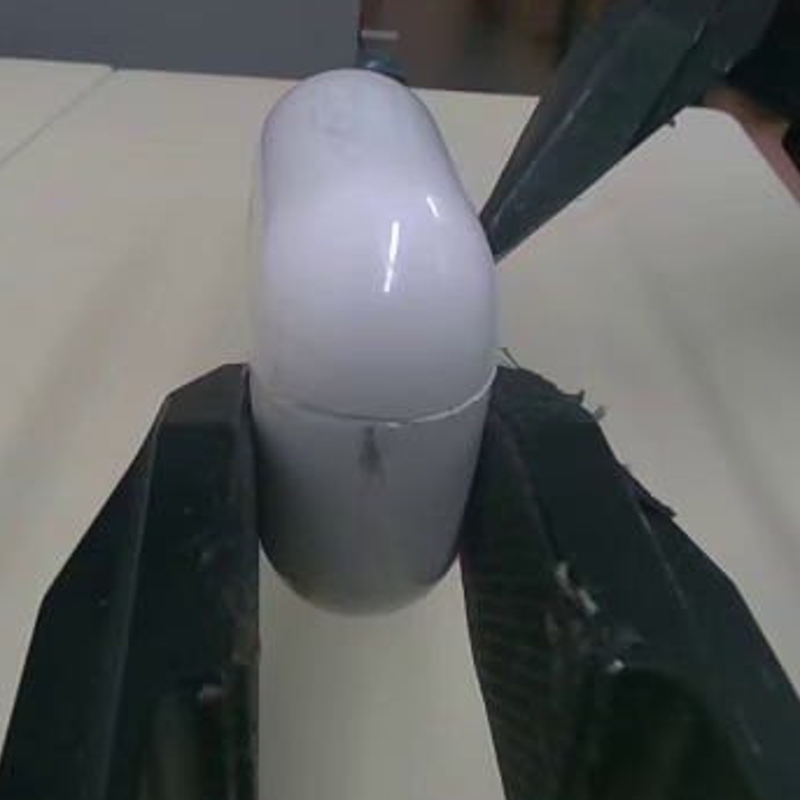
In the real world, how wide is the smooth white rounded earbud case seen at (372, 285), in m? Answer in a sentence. The width of the smooth white rounded earbud case seen at (372, 285) is 0.020 m.
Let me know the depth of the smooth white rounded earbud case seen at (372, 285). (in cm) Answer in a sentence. In this image, the depth of the smooth white rounded earbud case seen at (372, 285) is roughly 7.0 cm.
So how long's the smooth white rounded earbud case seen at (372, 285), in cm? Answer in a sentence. Measured end to end, the smooth white rounded earbud case seen at (372, 285) is approximately 5.1 cm.
